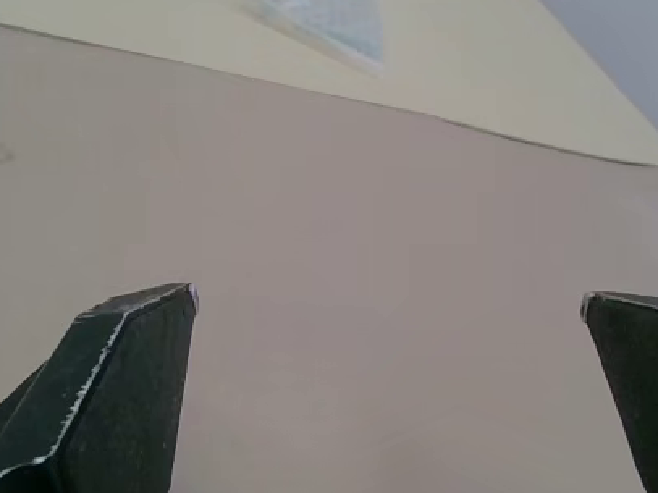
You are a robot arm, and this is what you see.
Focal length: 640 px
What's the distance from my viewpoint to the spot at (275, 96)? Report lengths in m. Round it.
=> 0.30 m
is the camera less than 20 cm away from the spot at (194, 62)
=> no
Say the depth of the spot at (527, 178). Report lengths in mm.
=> 348 mm
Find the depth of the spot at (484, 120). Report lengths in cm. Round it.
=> 38 cm
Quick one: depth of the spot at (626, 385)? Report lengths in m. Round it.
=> 0.09 m
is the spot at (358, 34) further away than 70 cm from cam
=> no
